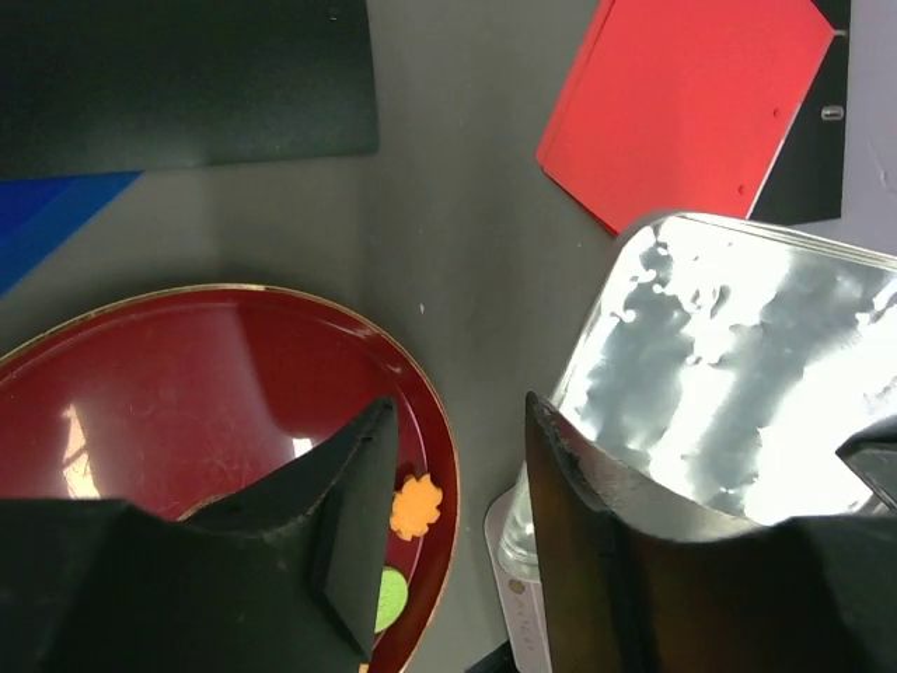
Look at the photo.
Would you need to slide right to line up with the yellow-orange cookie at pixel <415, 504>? No.
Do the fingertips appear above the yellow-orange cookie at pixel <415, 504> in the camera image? Yes.
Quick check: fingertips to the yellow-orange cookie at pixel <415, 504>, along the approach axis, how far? 6.9 cm.
